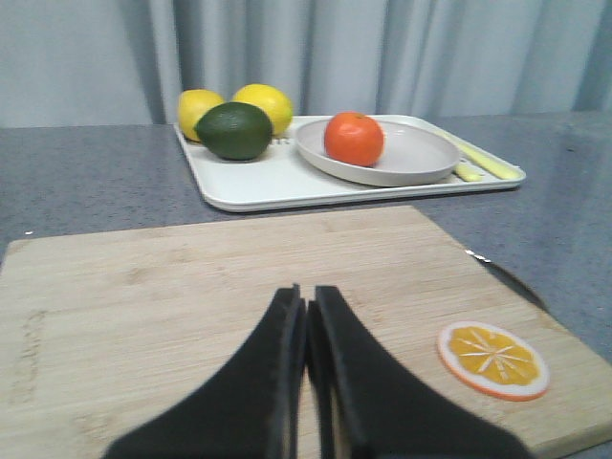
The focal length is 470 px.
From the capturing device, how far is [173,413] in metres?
0.065

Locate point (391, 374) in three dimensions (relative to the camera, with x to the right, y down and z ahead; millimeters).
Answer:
(14, 28, 78)

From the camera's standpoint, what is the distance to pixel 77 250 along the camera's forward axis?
328 millimetres

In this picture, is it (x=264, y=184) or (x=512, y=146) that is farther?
(x=512, y=146)

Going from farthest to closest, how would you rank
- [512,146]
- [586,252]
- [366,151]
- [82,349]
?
1. [512,146]
2. [366,151]
3. [586,252]
4. [82,349]

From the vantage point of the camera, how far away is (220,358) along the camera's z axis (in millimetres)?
251

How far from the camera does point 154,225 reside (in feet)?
1.319

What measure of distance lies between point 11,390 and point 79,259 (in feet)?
0.366

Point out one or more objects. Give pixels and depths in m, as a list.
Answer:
- white tray (249, 182): 0.496 m
- off-white plate (421, 159): 0.606 m
- orange (355, 138): 0.516 m

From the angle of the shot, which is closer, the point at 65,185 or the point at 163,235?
the point at 163,235

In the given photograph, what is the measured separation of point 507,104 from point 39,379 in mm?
884

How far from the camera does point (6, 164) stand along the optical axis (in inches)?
19.22

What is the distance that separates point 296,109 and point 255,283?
0.463 metres

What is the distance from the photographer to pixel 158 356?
0.814ft

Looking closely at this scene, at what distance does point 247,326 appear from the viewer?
276mm

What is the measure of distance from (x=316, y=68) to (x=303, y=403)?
60.3cm

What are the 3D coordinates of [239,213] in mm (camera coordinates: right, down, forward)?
(-62, 5, 434)

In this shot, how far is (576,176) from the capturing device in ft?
1.993
